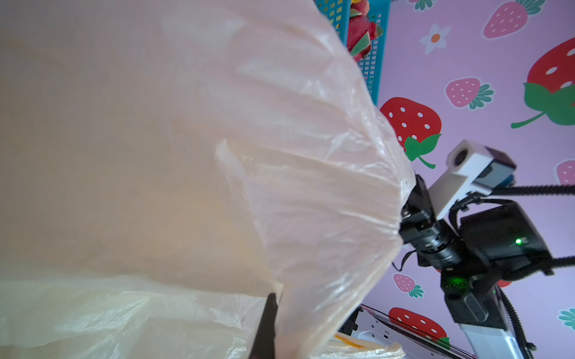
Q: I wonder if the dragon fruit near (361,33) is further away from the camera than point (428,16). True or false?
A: False.
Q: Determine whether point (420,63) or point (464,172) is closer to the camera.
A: Point (464,172).
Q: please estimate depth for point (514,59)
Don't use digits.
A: Forty-six centimetres.
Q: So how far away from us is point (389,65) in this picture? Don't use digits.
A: Sixty centimetres.
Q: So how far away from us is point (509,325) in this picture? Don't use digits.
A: Twenty-seven centimetres.
